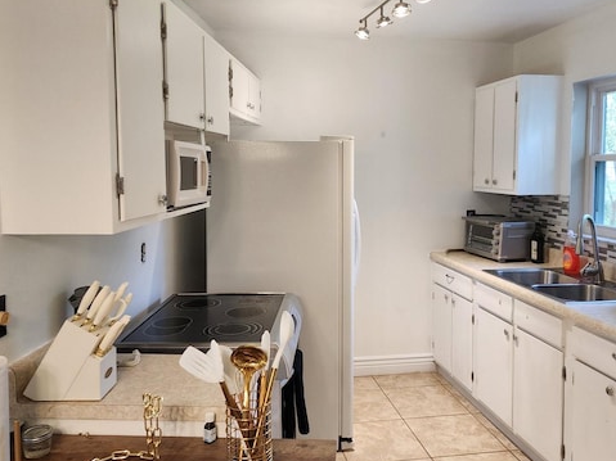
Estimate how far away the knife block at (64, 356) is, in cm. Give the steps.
Edges: (29, 380), (117, 380)
True size ≈ 25.0 cm
Apparent size = 117 − 29 = 88 px
Focal length ≈ 500 px
Depth = focal length × true size ÷ apparent size = 500 × 25.0 ÷ 88 = 142.0 cm
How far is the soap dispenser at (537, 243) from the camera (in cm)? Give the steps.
Edges: (538, 223), (537, 263)
True size ≈ 28.0 cm
Apparent size = √((538 − 537)² + (263 − 223)²) = 40 px
Depth = focal length × true size ÷ apparent size = 500 × 28.0 ÷ 40 = 350.0 cm
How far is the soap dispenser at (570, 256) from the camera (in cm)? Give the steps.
Edges: (570, 230), (570, 276)
True size ≈ 28.4 cm
Apparent size = 276 − 230 = 46 px
Depth = focal length × true size ÷ apparent size = 500 × 28.4 ÷ 46 = 308.7 cm
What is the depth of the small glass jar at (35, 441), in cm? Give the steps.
Edges: (37, 424), (37, 459)
True size ≈ 9.0 cm
Apparent size = 459 − 424 = 35 px
Depth = focal length × true size ÷ apparent size = 500 × 9.0 ÷ 35 = 128.6 cm
